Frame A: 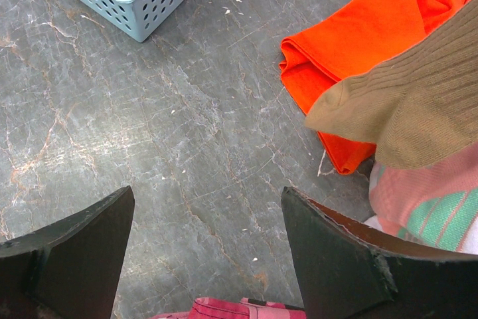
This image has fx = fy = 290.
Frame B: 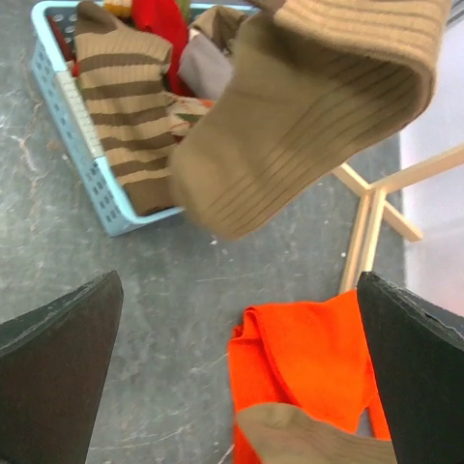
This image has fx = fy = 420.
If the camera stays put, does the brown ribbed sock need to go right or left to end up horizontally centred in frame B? Right.
